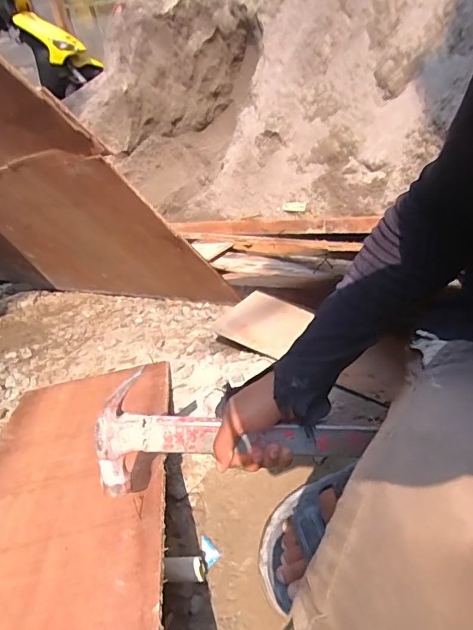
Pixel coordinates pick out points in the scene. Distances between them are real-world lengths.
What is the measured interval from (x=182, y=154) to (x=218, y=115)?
31.6 centimetres

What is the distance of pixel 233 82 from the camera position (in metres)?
2.46

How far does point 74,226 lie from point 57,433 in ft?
1.99

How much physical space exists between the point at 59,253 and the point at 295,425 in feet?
3.50

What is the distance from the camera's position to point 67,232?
117.1cm

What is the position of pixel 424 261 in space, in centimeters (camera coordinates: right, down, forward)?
(15.8, -4.5, 38.1)

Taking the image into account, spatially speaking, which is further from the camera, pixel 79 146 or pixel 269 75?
pixel 269 75

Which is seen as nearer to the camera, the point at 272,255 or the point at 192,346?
the point at 192,346

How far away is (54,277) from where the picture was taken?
1465mm

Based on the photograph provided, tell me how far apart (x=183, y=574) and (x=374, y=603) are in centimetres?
40.2

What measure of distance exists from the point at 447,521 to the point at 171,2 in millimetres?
2812

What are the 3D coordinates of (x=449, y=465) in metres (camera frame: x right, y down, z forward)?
(0.116, 0.082, 0.248)

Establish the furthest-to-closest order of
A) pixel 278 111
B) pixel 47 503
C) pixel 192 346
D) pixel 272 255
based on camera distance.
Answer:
pixel 278 111
pixel 272 255
pixel 192 346
pixel 47 503

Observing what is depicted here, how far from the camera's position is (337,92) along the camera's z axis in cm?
180.1

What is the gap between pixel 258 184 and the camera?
188.5 cm

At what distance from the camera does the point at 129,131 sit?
8.673 ft

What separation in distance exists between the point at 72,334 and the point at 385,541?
1.11 m

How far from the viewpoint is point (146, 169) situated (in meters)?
2.58

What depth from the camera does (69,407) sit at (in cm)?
73.5

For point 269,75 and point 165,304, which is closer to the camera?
point 165,304

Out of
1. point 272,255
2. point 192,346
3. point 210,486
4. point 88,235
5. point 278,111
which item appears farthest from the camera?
point 278,111

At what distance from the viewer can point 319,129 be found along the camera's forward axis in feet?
6.04

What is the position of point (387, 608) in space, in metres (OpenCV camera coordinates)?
(0.062, 0.120, 0.186)
